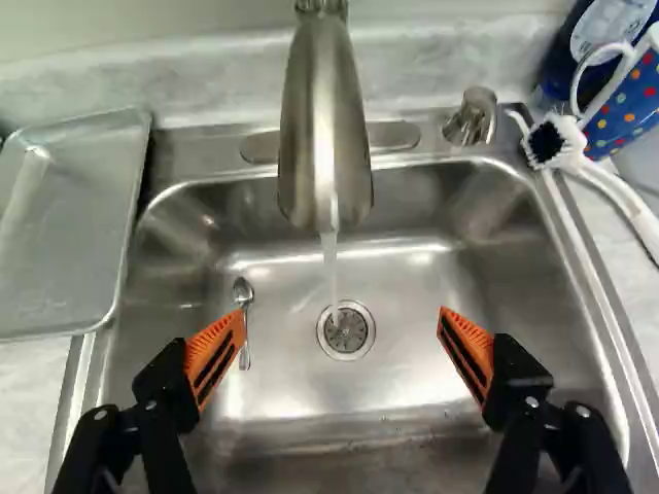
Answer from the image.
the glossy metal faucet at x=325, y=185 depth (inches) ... 4.5
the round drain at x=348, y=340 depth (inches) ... 18.7
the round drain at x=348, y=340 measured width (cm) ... 11.0
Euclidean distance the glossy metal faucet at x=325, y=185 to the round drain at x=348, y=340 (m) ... 0.411
